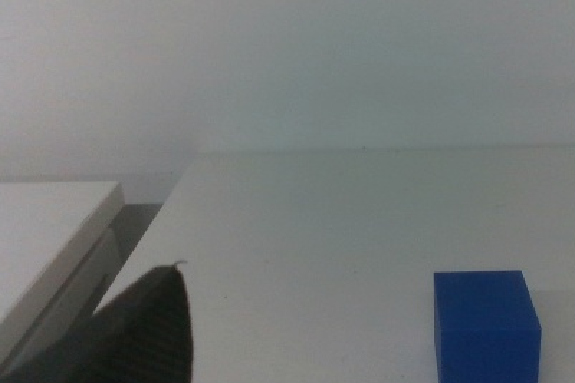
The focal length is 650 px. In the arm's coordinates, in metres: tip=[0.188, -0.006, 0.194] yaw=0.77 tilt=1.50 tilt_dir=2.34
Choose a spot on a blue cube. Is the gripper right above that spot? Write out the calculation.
Blue cube: pixel (485, 330)
Spot straight below the gripper: below the picture
Error right in the picture ≈ 0.054 m
Error up in the picture ≈ 0.151 m
Picture right, in the arm's axes = (cos(yaw), sin(yaw)) = (cos(0.77), sin(0.77)) = (0.718, 0.696)
Picture up, in the arm's axes = (-sin(yaw), cos(yaw)) = (-0.696, 0.718)
Move = error right · picture right + error up · picture up = 0.054 · (0.718, 0.696) + 0.151 · (-0.696, 0.718) = (-0.066, 0.146) m
Target = tip + move = (0.188, -0.006) + (-0.066, 0.146) = (0.122, 0.140) m
Length of the move = √((-0.066)² + 0.146²) = 0.160 m
Lined up (within 0.02 m)? 0.160 ≥ 0.02, so no
